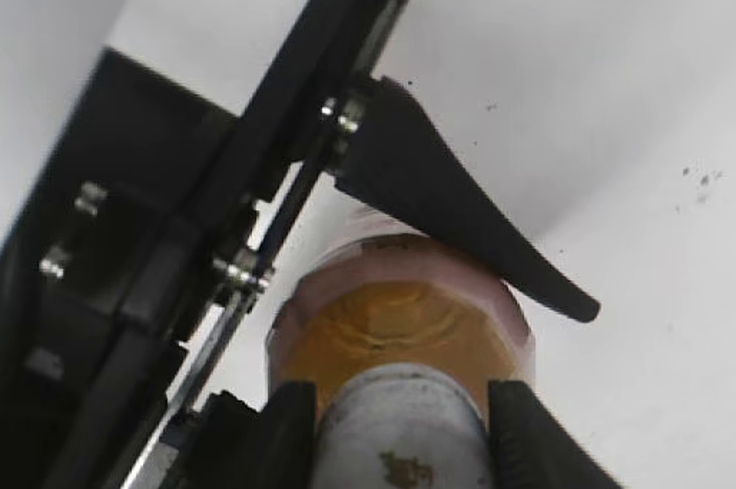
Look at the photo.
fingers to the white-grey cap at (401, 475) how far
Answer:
20 mm away.
